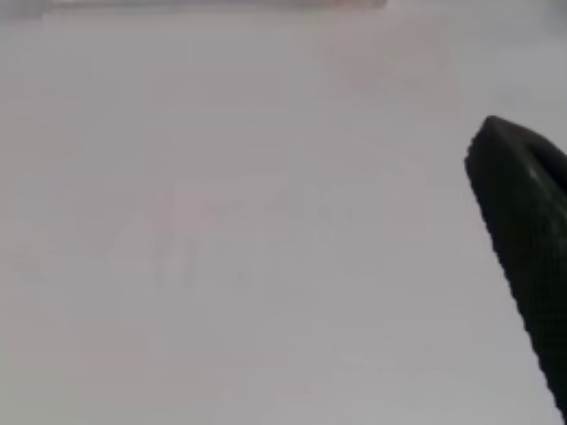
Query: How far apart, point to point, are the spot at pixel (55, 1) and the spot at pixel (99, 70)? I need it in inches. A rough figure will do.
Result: 4
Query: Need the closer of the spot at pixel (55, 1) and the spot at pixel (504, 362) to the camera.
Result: spot at pixel (504, 362)
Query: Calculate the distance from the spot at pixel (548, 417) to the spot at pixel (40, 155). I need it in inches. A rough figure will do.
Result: 10
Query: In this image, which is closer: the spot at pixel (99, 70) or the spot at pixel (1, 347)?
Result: spot at pixel (1, 347)
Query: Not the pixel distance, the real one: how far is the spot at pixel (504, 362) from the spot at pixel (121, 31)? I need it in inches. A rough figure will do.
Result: 11
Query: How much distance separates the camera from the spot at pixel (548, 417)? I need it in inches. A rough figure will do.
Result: 11
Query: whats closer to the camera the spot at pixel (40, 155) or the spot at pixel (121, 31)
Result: spot at pixel (40, 155)
